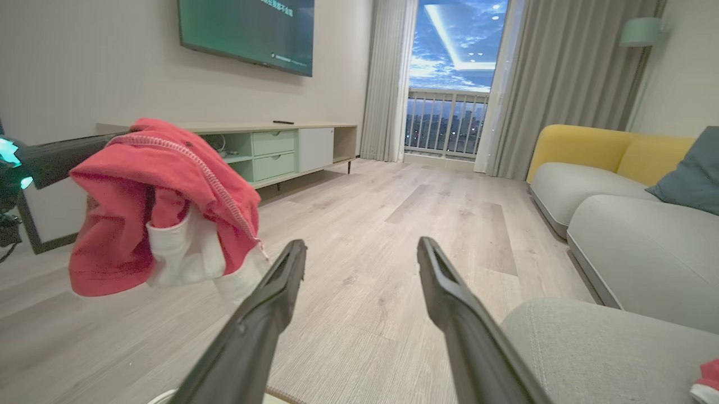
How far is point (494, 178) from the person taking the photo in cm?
323.1

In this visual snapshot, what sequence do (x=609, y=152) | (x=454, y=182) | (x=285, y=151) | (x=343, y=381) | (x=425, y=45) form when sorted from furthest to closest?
(x=425, y=45), (x=454, y=182), (x=609, y=152), (x=285, y=151), (x=343, y=381)

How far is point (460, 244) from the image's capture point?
1.48 meters

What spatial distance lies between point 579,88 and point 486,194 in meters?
1.83

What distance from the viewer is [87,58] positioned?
1077 millimetres

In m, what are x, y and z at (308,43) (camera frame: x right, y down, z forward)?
(-0.406, -1.266, 2.215)

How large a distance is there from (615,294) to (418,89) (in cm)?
334.5

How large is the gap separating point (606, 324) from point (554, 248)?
4.322 ft

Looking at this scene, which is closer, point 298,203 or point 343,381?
point 343,381

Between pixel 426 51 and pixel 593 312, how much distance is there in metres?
3.88

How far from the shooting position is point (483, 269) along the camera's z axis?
125.1 cm

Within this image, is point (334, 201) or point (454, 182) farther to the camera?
point (454, 182)

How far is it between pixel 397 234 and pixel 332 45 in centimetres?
215.4

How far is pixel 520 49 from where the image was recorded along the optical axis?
313.7 cm

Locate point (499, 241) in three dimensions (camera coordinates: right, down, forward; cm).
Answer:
(78.4, 22.2, 155.9)

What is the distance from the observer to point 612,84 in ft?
9.53

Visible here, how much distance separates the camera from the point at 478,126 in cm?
361.9

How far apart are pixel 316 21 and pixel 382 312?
2.50 metres

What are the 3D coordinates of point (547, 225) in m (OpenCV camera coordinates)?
(1.250, 0.160, 1.844)

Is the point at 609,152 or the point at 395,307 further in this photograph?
the point at 609,152

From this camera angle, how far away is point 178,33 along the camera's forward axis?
138.4 cm

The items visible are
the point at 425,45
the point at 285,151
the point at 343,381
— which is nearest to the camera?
the point at 343,381

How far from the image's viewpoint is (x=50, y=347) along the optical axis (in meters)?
0.69
